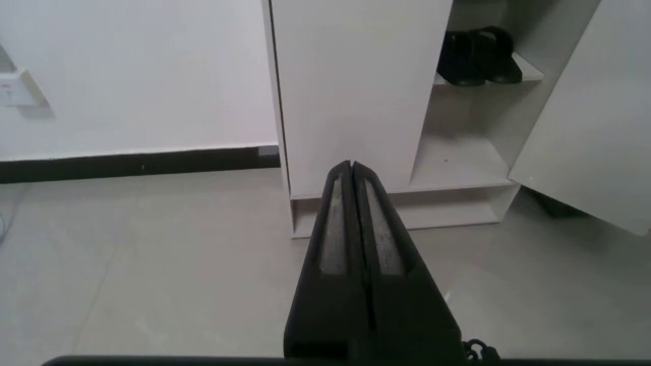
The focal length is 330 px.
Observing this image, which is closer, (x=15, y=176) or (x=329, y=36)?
(x=329, y=36)

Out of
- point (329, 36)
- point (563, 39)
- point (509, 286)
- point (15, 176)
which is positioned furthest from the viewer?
point (15, 176)

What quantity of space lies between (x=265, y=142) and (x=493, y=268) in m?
0.606

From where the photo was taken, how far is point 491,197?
0.774m

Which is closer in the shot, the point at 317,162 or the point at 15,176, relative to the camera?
the point at 317,162

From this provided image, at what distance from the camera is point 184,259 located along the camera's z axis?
71.2 cm

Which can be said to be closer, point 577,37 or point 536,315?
point 577,37

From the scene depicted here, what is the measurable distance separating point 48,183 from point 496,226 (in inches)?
44.35

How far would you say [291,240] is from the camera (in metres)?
0.745

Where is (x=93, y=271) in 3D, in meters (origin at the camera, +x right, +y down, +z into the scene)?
(-0.483, 0.178, 0.695)

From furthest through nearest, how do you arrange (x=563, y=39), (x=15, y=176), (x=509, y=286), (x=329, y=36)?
(x=15, y=176)
(x=509, y=286)
(x=563, y=39)
(x=329, y=36)

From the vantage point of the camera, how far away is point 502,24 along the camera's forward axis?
0.689m

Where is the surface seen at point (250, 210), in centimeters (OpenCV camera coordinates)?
(-17.4, 5.6, 80.1)

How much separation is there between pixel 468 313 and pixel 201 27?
0.760 meters

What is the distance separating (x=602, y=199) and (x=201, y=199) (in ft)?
2.731

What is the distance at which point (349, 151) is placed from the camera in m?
0.572

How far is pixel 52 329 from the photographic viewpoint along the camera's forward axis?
617 mm

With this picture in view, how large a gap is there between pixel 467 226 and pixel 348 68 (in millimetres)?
508

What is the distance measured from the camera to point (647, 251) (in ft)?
2.425

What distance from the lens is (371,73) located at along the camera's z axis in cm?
47.7

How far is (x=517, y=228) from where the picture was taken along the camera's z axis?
30.65 inches

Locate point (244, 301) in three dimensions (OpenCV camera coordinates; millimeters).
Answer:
(-154, 223, 651)

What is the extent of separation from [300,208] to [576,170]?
546 mm
